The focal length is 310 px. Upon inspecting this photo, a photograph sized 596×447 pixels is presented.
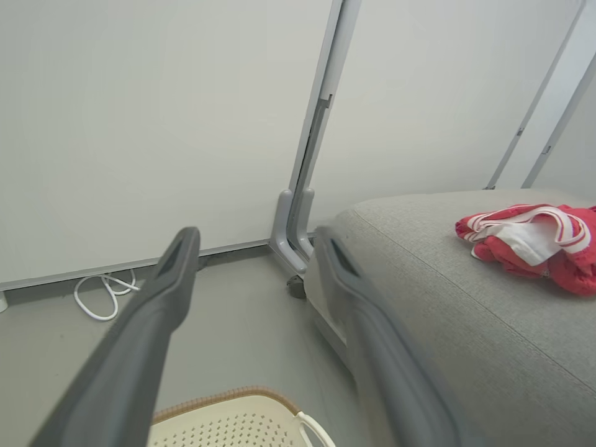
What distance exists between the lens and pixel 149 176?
1.959 feet

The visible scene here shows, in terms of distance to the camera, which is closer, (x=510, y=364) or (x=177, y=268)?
(x=177, y=268)

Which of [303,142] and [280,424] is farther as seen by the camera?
[303,142]

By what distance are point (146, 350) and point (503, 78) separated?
139.5 cm

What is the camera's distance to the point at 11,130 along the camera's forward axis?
0.427m

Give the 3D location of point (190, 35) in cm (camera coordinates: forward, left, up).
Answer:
(51.2, 19.2, 33.9)

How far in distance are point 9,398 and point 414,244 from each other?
0.709m

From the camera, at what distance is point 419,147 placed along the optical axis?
105.3 cm

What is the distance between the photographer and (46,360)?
0.508 metres

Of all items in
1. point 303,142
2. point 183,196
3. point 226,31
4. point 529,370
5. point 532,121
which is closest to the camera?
point 529,370

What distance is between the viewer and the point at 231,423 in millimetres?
421

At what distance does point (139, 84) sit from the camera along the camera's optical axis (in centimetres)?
50.3

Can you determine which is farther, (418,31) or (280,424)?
(418,31)

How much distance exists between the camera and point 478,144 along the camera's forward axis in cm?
124.7

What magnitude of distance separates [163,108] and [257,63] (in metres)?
0.216

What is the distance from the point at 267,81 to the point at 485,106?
90.3cm

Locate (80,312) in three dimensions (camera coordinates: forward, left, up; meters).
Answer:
(0.612, 0.475, -0.197)

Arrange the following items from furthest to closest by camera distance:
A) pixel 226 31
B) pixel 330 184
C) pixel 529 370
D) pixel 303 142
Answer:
1. pixel 330 184
2. pixel 303 142
3. pixel 226 31
4. pixel 529 370

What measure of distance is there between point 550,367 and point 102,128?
2.371 ft

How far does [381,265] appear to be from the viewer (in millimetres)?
502

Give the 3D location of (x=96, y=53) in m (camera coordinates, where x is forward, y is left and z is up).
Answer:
(0.444, 0.327, 0.279)

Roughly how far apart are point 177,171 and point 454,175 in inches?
43.59

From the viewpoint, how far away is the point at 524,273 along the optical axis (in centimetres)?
42.8
